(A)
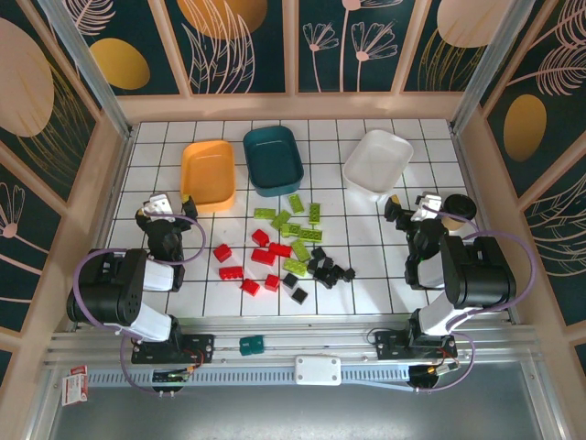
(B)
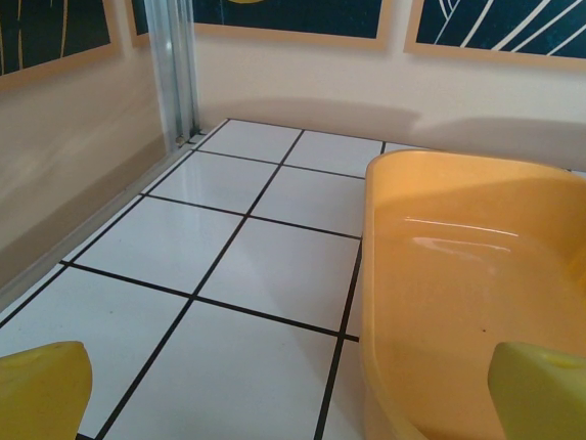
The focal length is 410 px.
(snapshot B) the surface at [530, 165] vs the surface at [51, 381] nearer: the surface at [51, 381]
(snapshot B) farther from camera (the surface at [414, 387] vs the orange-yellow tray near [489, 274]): the orange-yellow tray near [489, 274]
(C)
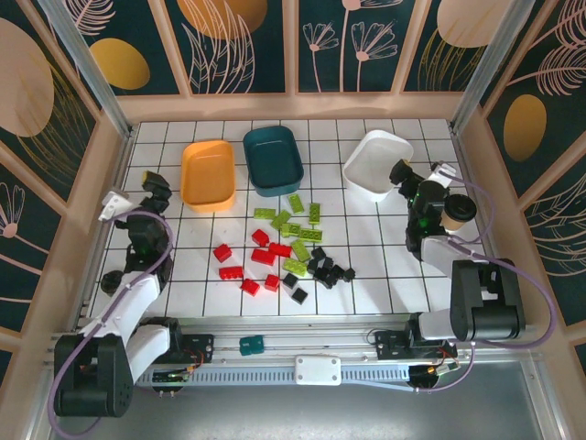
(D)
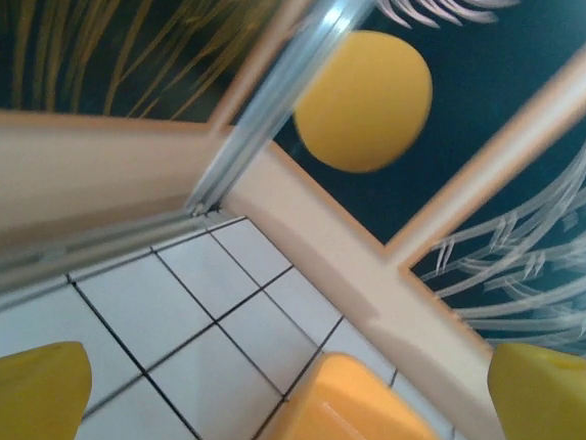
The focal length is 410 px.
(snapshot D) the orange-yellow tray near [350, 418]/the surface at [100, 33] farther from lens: the orange-yellow tray near [350, 418]
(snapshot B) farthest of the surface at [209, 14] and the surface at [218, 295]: the surface at [209, 14]
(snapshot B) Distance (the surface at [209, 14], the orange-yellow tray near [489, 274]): 40.7 centimetres
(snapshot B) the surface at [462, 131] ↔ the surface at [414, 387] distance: 33.5 centimetres
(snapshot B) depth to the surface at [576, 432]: 7.0 centimetres
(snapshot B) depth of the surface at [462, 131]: 46.2 centimetres
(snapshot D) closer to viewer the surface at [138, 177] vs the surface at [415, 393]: the surface at [138, 177]
